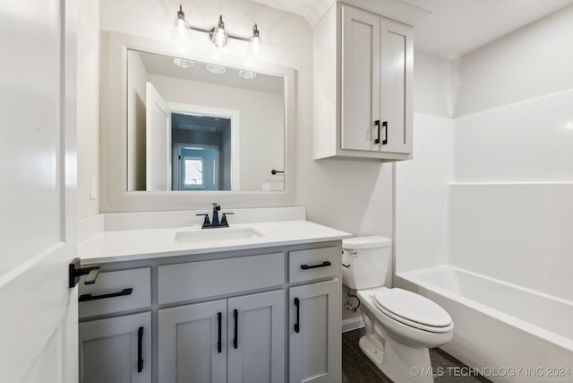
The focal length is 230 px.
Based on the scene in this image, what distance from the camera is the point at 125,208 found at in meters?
1.34

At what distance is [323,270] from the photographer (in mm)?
1241

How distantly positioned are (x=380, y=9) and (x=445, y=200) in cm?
181

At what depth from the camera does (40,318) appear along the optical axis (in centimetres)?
44

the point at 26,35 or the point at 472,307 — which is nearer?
the point at 26,35

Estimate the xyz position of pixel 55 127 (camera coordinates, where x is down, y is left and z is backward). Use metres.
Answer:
(-0.14, 0.52, -0.53)

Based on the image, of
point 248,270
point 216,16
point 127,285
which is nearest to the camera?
point 127,285

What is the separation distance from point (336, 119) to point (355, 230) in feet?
3.03

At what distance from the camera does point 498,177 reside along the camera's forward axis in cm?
204

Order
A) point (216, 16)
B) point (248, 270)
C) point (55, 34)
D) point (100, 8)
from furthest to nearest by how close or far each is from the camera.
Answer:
1. point (216, 16)
2. point (100, 8)
3. point (248, 270)
4. point (55, 34)

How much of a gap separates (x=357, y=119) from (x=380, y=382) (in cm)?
165

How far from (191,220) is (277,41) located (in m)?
1.38

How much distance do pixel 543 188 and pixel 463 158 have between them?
65 centimetres

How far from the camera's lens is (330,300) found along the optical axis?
1262mm

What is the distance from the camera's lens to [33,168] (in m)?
0.43

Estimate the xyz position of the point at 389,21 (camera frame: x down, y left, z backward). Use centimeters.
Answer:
(-117, -71, -160)

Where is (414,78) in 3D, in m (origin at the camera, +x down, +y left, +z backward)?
(-1.07, -1.22, -2.22)

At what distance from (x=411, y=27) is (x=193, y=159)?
179cm

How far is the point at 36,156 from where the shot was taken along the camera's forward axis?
17.2 inches

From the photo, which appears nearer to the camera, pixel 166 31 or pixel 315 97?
pixel 166 31

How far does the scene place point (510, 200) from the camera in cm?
192

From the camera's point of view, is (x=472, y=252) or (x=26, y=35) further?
(x=472, y=252)

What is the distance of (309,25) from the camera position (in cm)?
176
